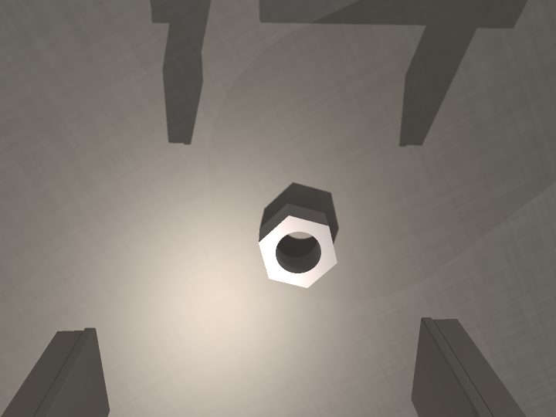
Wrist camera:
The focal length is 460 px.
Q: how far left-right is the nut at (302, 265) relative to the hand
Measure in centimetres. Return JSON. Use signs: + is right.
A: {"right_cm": 1.6}
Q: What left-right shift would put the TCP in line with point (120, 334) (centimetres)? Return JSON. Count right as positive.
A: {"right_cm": -5.8}
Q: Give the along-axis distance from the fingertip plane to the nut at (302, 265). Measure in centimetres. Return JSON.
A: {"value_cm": 6.8}
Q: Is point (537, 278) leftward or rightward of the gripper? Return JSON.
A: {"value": "right"}
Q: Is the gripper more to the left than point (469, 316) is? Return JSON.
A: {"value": true}
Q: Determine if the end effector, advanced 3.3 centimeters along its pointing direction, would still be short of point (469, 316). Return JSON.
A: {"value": true}
